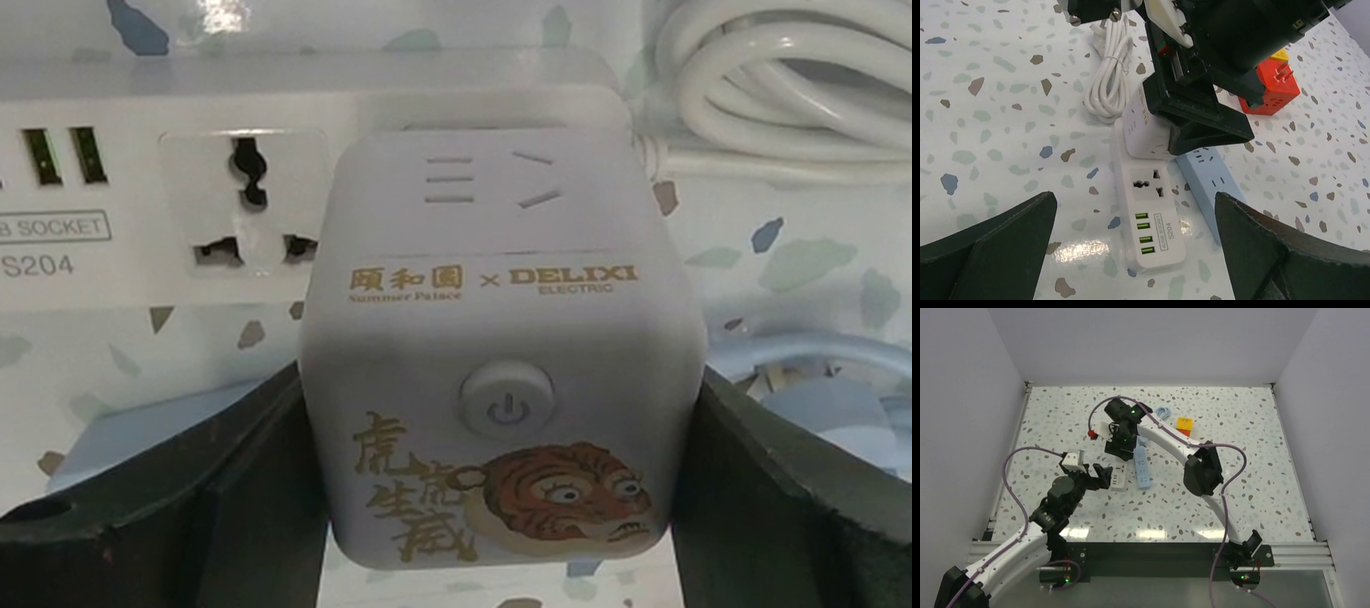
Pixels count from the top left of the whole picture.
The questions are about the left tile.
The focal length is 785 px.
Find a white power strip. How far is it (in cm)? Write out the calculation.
Position in the image: (36, 203)
Endpoints: (238, 58), (251, 306)
Size in the image = √((251 - 238)² + (306 - 58)²) = 248 px
Actual size ≈ 5.6 cm
Depth = focal length × actual size / size in the image = 785 × 5.6 / 248 = 17.7 cm
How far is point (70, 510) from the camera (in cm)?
7.1
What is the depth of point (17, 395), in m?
0.221
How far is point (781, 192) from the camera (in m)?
0.207
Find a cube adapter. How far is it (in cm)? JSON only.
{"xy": [489, 352], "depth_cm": 10.4}
